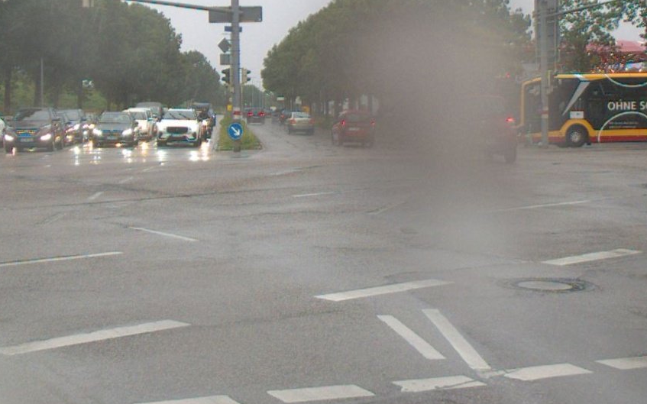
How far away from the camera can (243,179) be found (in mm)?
20910

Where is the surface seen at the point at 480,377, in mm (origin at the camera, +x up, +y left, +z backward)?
(-944, -887, -7157)

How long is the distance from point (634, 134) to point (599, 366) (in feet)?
168

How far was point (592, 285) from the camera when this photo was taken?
1069 centimetres

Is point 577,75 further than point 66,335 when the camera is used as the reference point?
Yes

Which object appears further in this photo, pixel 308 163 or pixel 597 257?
pixel 308 163

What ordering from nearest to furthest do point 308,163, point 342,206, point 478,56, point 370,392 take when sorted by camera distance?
point 370,392 < point 342,206 < point 308,163 < point 478,56

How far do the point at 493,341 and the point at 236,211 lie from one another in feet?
27.8

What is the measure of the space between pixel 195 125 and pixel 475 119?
97.5 ft

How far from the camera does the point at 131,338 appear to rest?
796cm

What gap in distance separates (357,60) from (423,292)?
64.1m

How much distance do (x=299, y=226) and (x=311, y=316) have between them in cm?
563

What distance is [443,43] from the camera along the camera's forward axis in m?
70.8

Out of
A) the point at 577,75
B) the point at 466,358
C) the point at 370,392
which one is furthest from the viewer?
the point at 577,75

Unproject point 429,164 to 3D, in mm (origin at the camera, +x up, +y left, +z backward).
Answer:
(727, -2115, -24870)

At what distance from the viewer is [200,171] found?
22579 millimetres

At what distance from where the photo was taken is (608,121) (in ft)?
186

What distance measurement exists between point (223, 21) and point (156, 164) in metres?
22.9

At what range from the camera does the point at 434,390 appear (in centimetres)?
682

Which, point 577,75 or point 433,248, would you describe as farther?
point 577,75

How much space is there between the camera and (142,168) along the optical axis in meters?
24.1

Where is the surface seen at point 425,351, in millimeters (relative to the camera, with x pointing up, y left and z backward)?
(-884, -626, -7826)

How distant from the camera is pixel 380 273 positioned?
11023 millimetres
